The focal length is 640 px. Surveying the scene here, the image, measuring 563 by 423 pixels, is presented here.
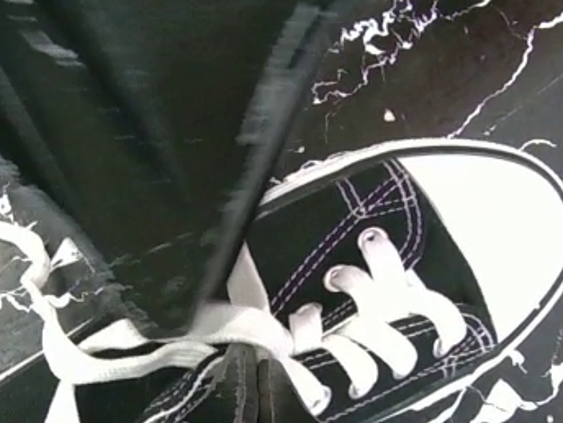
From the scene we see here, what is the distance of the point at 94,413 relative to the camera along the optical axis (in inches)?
6.38

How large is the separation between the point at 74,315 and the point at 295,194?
87mm

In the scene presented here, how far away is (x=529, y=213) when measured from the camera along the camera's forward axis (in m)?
0.217

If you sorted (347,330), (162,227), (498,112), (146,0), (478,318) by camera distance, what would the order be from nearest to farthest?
(146,0)
(162,227)
(347,330)
(478,318)
(498,112)

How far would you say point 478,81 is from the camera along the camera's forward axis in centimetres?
27.7

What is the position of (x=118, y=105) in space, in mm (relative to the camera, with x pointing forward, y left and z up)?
(99, 25, 16)

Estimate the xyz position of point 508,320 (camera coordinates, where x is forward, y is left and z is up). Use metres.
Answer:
(0.208, -0.074, -0.036)

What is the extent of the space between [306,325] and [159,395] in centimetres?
4.4

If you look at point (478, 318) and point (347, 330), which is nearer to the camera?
point (347, 330)

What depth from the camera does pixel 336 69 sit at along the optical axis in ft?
0.862

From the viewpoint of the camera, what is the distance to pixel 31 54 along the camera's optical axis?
96 millimetres

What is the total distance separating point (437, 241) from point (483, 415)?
0.277 ft

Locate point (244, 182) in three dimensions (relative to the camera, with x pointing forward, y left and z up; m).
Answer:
(0.102, 0.006, 0.004)

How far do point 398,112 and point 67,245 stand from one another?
138mm

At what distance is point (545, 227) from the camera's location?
21.7cm

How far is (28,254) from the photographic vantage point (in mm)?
219

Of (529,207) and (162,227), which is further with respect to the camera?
(529,207)

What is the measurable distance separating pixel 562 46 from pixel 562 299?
11.0 cm

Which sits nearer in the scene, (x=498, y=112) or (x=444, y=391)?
(x=444, y=391)

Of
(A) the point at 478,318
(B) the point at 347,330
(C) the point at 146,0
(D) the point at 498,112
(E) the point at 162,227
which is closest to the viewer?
(C) the point at 146,0

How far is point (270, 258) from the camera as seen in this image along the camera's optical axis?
0.205m

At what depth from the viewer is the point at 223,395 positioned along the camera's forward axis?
4.45 inches

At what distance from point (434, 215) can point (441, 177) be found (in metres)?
0.016
